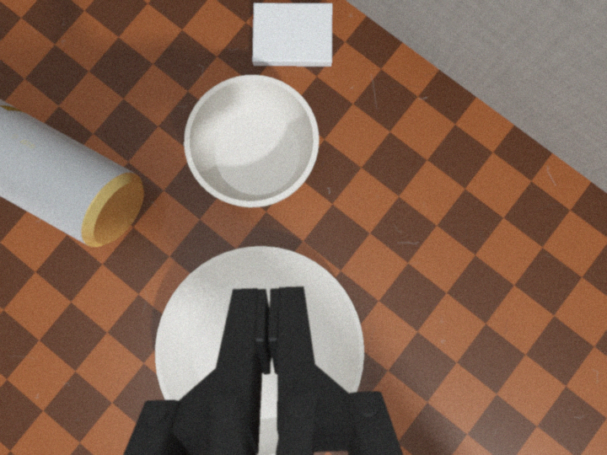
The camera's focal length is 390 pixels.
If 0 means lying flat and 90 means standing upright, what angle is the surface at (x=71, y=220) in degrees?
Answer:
about 33 degrees
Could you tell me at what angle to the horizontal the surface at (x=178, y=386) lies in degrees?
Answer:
about 33 degrees
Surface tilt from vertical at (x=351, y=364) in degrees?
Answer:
about 55 degrees
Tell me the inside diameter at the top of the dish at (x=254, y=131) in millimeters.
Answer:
about 76 mm
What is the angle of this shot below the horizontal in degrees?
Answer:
about 85 degrees
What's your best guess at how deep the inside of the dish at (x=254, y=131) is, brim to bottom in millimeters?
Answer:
about 29 mm
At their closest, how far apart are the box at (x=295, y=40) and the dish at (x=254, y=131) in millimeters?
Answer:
about 31 mm
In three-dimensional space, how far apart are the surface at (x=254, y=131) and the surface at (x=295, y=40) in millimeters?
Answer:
about 72 mm
